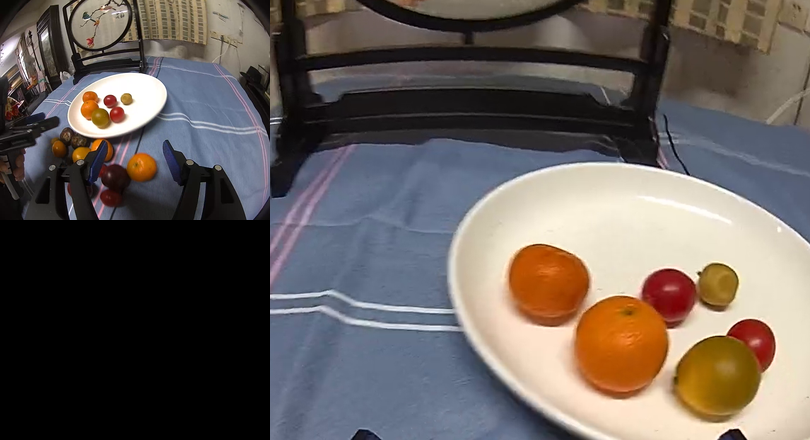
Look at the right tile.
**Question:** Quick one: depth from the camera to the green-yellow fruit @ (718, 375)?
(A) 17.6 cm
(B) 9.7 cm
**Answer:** (A) 17.6 cm

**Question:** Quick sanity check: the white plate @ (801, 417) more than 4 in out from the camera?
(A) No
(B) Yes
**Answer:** (B) Yes

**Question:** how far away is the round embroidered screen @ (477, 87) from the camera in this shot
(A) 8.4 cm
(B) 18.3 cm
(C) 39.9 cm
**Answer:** (C) 39.9 cm

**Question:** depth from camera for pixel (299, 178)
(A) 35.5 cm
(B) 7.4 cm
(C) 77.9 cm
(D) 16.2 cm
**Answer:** (A) 35.5 cm

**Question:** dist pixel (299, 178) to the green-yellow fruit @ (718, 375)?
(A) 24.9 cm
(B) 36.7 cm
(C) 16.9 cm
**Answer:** (B) 36.7 cm

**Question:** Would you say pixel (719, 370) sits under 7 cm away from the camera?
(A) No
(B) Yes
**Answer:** (A) No

